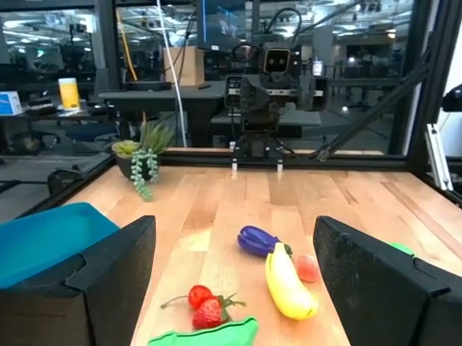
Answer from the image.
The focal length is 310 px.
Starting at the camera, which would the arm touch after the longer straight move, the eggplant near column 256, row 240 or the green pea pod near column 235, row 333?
The eggplant
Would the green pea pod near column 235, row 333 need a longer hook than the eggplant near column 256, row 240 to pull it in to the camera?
No
